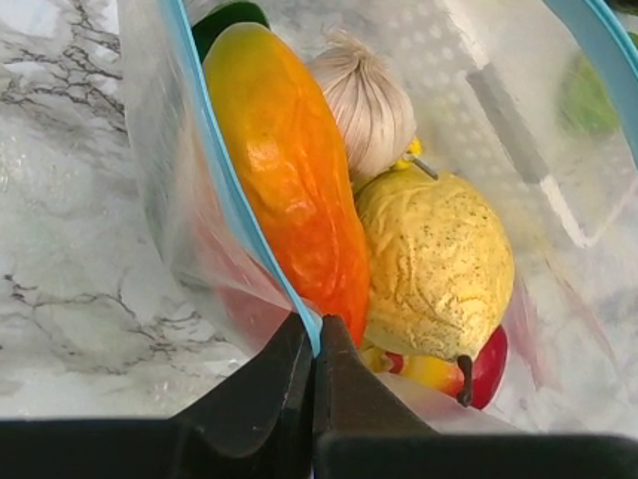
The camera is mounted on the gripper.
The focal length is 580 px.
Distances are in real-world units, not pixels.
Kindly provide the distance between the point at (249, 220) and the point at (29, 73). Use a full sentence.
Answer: In the real scene, the point at (249, 220) and the point at (29, 73) are separated by 21.5 centimeters, point to point.
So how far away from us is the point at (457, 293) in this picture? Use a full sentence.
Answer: Seen from the camera, the point at (457, 293) lies at a depth of 21.1 centimeters.
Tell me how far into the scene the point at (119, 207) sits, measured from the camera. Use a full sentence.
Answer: The distance between the lens and the point at (119, 207) is 31.3 centimeters.
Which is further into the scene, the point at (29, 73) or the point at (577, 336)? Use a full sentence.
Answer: In terms of distance to the camera, between the point at (29, 73) and the point at (577, 336) the larger belongs to the point at (577, 336).
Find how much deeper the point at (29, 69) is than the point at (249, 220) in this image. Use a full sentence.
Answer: In this image, the point at (29, 69) is behind the point at (249, 220) by roughly 15.6 centimeters.
